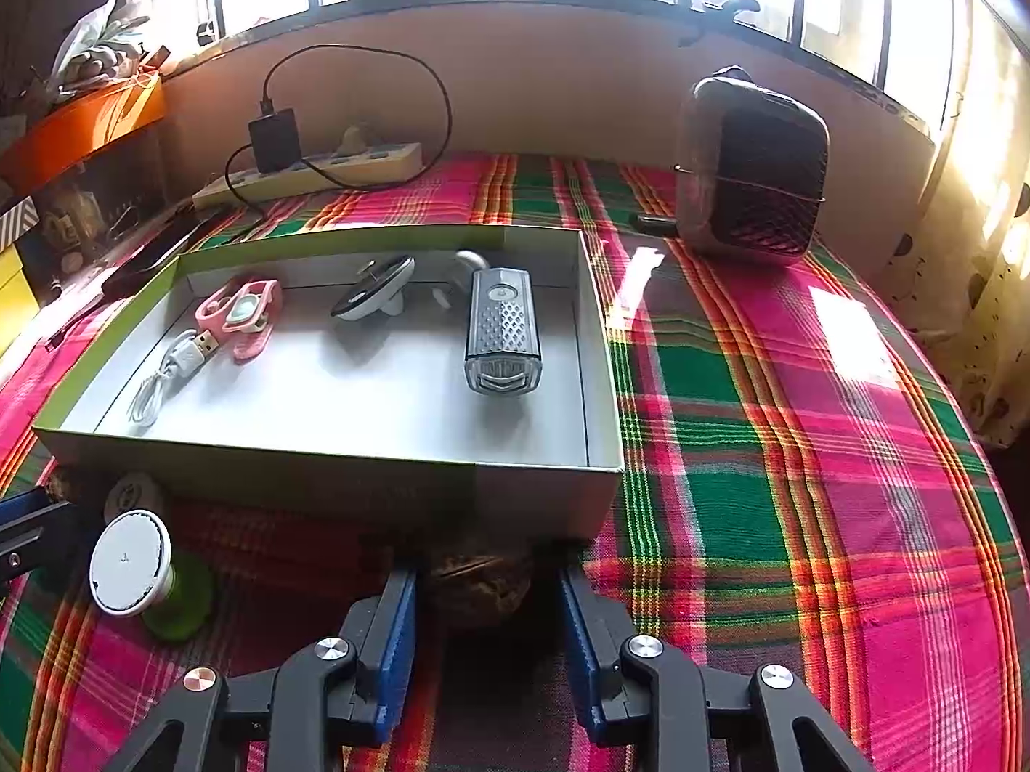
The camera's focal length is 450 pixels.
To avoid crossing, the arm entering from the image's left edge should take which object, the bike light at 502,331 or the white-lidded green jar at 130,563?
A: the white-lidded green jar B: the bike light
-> A: the white-lidded green jar
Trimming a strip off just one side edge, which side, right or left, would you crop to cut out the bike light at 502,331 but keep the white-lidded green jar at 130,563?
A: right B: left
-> A: right
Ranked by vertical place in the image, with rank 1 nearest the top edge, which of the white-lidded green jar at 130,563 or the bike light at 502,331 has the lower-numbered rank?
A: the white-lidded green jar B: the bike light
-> B: the bike light
